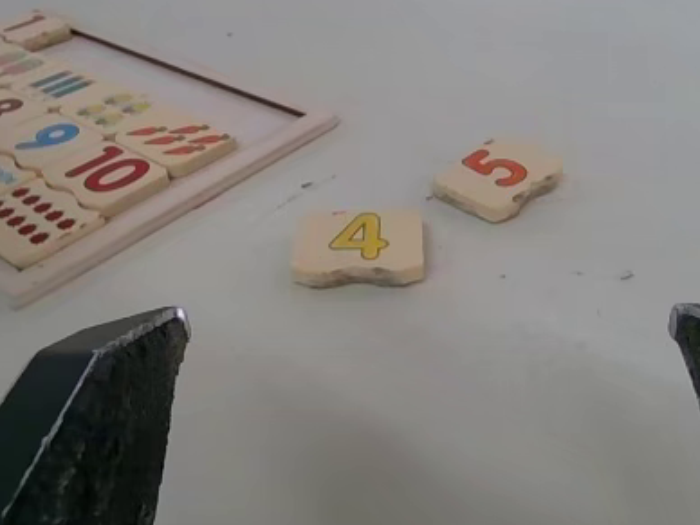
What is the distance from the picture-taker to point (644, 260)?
18.9 centimetres

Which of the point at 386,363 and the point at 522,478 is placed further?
the point at 386,363

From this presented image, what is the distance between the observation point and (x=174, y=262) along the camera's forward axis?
198 mm

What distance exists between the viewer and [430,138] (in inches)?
9.69

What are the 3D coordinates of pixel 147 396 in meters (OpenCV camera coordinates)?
(-0.025, 0.016, 0.087)

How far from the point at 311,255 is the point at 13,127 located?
0.450 ft

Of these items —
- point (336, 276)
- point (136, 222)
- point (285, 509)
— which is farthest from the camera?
point (136, 222)

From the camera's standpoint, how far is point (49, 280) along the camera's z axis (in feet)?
0.626

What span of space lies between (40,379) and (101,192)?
159 mm

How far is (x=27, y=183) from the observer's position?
22.5 centimetres

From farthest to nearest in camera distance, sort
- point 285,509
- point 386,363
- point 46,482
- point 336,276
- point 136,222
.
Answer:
point 136,222 → point 336,276 → point 386,363 → point 285,509 → point 46,482

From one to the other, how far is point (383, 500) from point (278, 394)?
0.118 ft

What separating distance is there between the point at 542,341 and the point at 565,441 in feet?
0.097

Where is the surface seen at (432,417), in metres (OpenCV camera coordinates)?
(0.017, 0.033, 0.150)

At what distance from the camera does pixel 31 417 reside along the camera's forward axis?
0.065m

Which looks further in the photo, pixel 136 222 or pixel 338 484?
pixel 136 222

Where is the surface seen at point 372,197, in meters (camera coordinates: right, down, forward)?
(0.007, -0.020, 0.220)

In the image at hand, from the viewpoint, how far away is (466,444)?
14.4 cm

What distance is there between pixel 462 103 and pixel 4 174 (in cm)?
16.1

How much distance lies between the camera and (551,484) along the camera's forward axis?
135 mm

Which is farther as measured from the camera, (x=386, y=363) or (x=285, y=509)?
(x=386, y=363)

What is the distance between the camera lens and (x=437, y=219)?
20.9 cm
